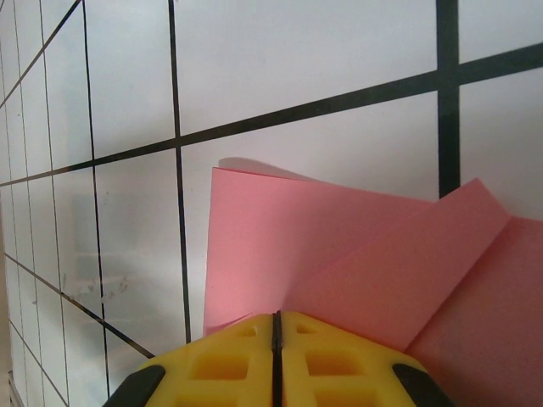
Question: I'm trying to tell which is farther from the camera, the point at (325, 13) or the point at (177, 383).
Options: the point at (177, 383) | the point at (325, 13)
Answer: the point at (325, 13)

Question: Any idea how far the point at (34, 314) is from the pink sheet seen at (339, 254)?
Options: 6.8 cm | 41.1 cm | 22.5 cm | 12.4 cm
Answer: 41.1 cm

Question: From the camera, how far is the pink sheet seen at (339, 254)?
Options: 5.1 cm | 7.9 cm
Answer: 7.9 cm

Question: which is nearer, the point at (176, 365) or the point at (42, 214)
Options: the point at (176, 365) | the point at (42, 214)
Answer: the point at (176, 365)

